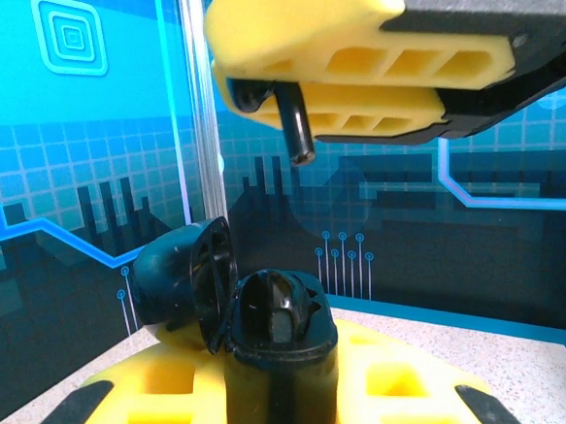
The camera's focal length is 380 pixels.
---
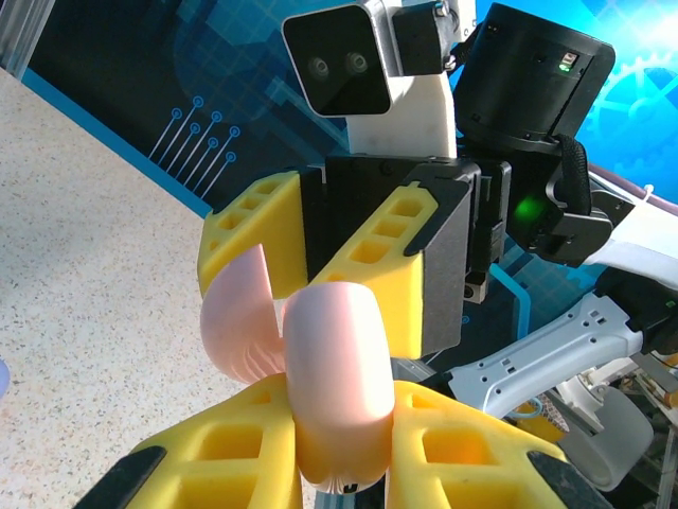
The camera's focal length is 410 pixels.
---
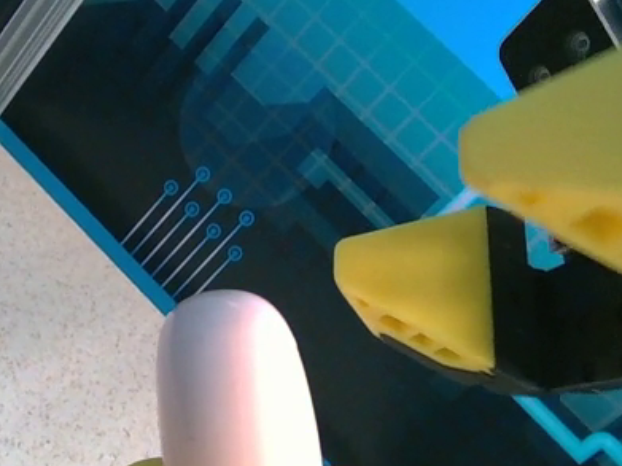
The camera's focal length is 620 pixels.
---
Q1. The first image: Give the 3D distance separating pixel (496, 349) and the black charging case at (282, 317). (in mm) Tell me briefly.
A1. Estimated: 646mm.

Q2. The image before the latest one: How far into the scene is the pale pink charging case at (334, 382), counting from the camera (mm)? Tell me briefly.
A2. Close to 71mm.

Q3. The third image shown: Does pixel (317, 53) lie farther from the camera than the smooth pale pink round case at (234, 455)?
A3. yes

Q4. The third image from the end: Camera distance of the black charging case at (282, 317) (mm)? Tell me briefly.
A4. It's roughly 64mm from the lens.

